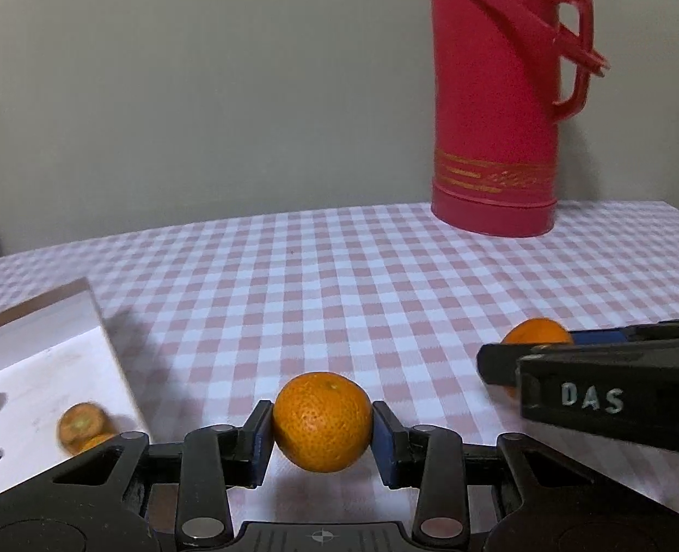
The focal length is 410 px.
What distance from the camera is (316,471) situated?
127 mm

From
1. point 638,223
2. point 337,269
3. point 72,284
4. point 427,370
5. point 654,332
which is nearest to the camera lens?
point 654,332

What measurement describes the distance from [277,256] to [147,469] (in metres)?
0.316

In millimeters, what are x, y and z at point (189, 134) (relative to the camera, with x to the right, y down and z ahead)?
(-191, -187, 481)

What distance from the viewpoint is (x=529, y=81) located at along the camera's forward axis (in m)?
0.337

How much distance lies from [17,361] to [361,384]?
0.881ft

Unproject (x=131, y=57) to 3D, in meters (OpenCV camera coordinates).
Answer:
(-0.264, -0.292, 0.425)

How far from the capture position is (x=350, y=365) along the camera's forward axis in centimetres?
24.7

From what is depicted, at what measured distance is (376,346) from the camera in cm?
26.3

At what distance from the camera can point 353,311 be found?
30.1 cm

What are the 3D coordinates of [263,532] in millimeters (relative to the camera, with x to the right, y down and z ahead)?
(-12, 42, 57)

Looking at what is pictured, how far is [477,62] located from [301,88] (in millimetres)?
220

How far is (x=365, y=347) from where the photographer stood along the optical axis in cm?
26.2

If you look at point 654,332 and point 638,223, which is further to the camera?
point 638,223

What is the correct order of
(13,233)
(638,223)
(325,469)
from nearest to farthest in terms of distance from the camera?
(325,469) → (638,223) → (13,233)

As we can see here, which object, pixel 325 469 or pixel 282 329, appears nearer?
pixel 325 469

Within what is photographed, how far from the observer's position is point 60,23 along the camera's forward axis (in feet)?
1.252

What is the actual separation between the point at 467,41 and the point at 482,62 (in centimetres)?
2.6

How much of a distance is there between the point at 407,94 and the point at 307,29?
14.9 cm

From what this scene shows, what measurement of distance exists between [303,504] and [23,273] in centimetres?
47.9

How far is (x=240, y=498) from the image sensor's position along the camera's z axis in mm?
162

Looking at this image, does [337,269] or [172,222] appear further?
[172,222]

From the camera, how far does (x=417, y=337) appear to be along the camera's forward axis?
269 mm
